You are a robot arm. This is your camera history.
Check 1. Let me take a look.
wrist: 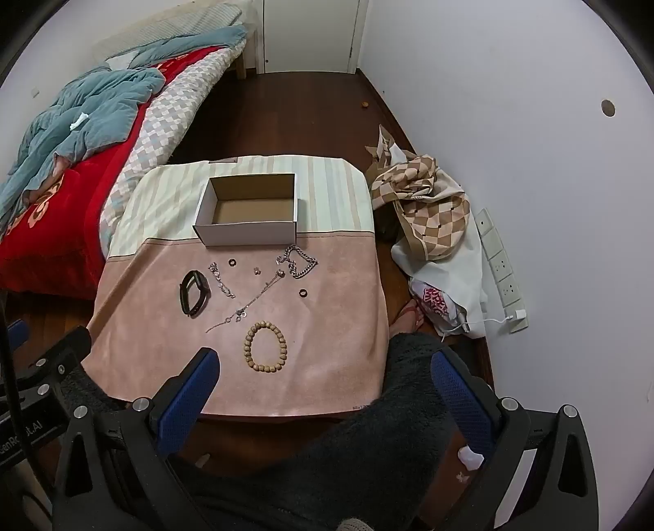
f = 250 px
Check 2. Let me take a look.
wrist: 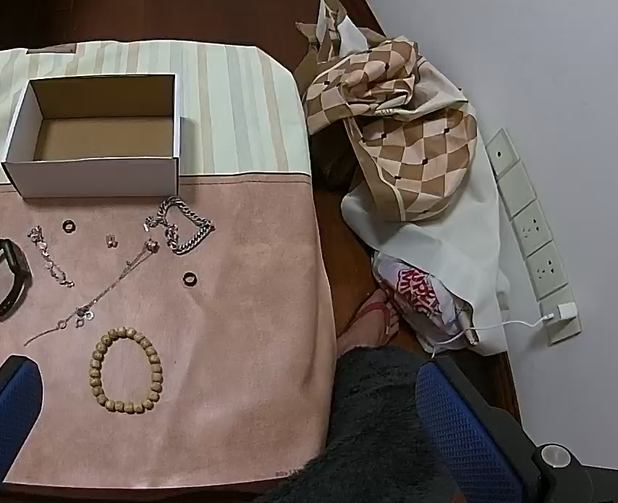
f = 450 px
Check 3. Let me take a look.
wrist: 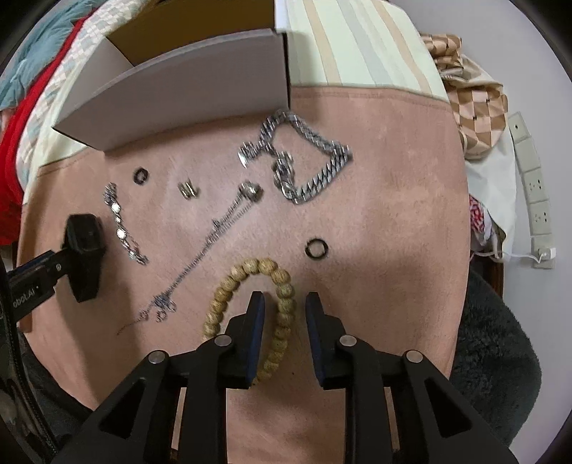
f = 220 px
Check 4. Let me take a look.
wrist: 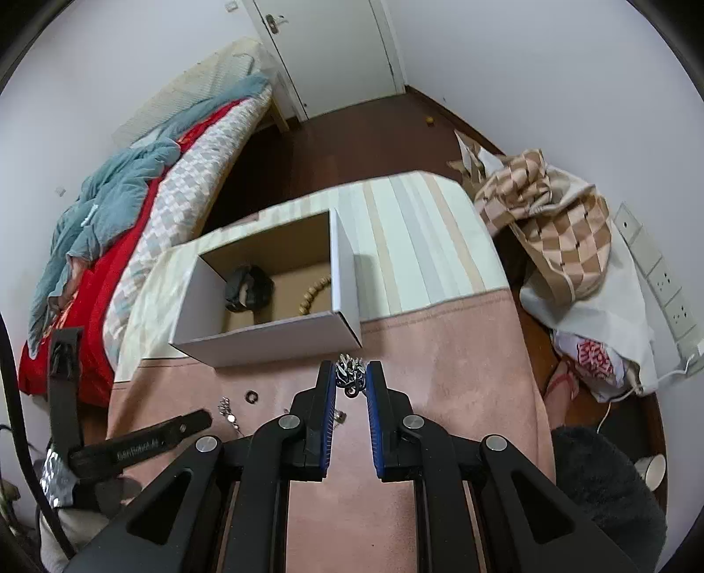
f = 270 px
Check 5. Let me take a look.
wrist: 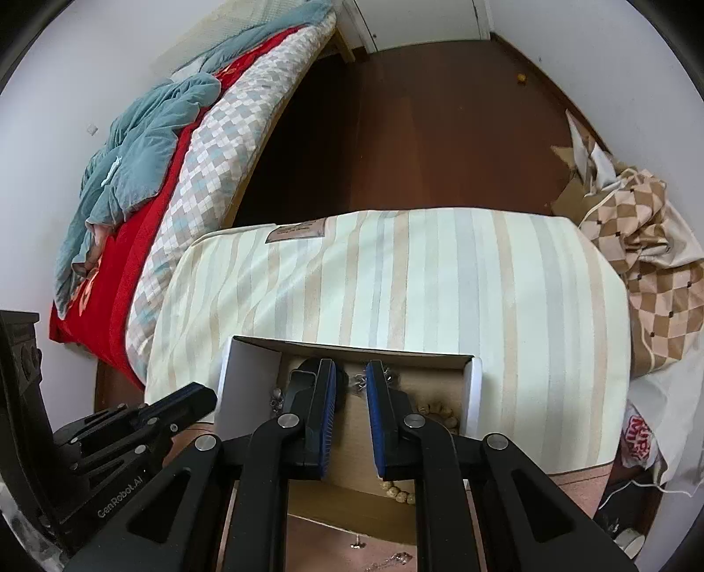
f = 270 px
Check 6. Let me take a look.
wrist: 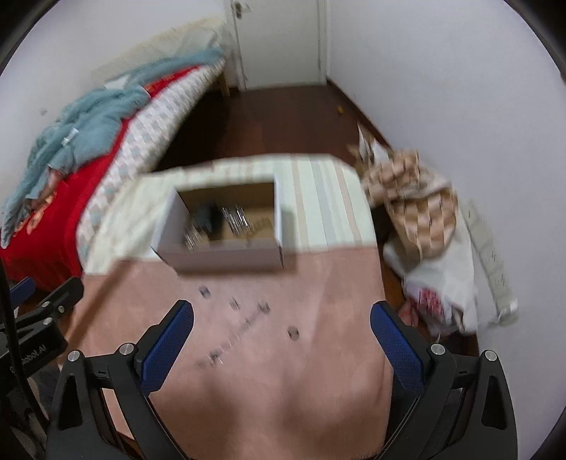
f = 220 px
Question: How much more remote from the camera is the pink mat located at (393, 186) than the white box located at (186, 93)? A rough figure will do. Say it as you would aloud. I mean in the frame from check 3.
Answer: Twenty-six millimetres

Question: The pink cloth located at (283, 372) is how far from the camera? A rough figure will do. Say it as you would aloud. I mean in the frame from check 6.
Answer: Two hundred forty-three millimetres

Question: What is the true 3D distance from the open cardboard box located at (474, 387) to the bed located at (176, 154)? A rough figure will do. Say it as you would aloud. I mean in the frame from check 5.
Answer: Seven hundred nine millimetres

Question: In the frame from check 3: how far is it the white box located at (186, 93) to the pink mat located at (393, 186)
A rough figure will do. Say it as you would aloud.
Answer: One hundred forty-five millimetres

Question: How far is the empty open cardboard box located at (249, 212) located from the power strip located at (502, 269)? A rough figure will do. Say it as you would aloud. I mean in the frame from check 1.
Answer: Seven hundred ninety-one millimetres

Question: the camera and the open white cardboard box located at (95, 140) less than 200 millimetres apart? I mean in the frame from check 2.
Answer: No

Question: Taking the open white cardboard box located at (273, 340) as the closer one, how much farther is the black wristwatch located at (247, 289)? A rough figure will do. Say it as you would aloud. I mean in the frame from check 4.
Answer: Fifty-two millimetres

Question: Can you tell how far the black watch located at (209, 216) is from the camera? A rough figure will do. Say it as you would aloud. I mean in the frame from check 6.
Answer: Three hundred twenty-two millimetres

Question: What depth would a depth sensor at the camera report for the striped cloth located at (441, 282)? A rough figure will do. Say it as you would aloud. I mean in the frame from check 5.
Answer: Two hundred twenty-five millimetres

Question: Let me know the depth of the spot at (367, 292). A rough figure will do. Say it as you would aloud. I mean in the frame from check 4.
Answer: Two hundred seventy-nine millimetres

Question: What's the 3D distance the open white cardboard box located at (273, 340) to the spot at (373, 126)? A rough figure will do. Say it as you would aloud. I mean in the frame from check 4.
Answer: One thousand seven hundred twenty-two millimetres

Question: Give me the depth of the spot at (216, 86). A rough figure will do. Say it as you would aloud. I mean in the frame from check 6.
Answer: One thousand eight hundred six millimetres

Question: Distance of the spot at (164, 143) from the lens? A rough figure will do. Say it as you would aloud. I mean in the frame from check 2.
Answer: Four hundred eighty-eight millimetres

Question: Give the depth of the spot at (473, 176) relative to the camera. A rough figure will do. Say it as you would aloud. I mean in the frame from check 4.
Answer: Six hundred ninety millimetres

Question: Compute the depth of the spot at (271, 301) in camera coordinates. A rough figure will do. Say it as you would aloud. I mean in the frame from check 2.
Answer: Four hundred forty-five millimetres

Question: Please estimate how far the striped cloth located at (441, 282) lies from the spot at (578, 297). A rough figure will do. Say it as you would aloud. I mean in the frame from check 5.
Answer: One hundred twenty-seven millimetres

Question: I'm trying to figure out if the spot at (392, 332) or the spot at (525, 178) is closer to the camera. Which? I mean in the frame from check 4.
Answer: The spot at (392, 332)

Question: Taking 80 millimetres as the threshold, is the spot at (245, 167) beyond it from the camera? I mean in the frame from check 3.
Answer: Yes

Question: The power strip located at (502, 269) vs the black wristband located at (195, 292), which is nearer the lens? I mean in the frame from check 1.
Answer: The black wristband

